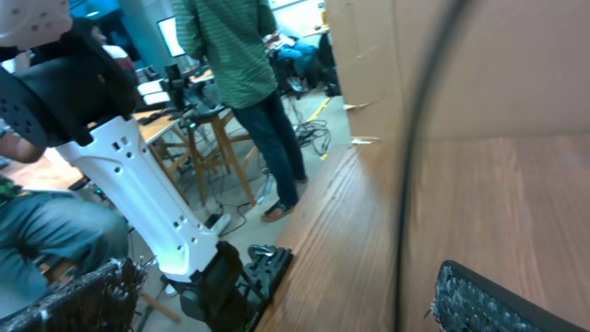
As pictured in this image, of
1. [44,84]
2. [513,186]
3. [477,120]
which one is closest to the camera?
[44,84]

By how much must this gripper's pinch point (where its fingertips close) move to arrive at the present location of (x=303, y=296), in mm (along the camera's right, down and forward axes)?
(19, 177, 383)

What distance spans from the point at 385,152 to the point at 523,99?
302 mm

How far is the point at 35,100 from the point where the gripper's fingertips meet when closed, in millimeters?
279

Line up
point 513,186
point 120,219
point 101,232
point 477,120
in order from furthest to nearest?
point 120,219 → point 101,232 → point 477,120 → point 513,186

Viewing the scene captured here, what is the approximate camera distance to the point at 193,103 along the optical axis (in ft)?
5.63

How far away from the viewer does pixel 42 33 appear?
0.800 ft

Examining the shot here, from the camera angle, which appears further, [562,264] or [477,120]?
[477,120]

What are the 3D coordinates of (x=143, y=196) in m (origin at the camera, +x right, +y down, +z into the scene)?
(-0.156, 0.034, 0.313)

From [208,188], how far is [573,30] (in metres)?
2.39

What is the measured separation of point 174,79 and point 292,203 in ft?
3.42

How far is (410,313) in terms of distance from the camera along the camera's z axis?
407 millimetres

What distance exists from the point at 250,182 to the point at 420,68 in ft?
6.27

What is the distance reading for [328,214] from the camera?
24.58 inches

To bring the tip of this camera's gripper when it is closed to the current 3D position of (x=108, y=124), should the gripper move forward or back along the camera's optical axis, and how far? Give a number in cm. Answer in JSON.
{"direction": "forward", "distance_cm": 18.8}

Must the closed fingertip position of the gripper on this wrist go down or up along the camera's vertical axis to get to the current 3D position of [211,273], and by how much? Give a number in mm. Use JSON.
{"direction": "down", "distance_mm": 99}

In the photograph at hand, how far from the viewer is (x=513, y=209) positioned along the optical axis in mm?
498

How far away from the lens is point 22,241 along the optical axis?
3.307ft

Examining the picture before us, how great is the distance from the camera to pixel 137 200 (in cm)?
31.2

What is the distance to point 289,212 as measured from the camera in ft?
6.57

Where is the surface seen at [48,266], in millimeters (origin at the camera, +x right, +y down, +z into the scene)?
(-865, 364, 1050)

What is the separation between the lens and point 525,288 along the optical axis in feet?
1.28

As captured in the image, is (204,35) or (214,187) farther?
(214,187)

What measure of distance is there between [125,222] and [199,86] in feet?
2.81

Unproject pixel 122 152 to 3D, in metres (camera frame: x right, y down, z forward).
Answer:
(-0.167, -0.012, 0.292)

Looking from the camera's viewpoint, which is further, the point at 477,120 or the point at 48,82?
the point at 477,120

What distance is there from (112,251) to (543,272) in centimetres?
121.5
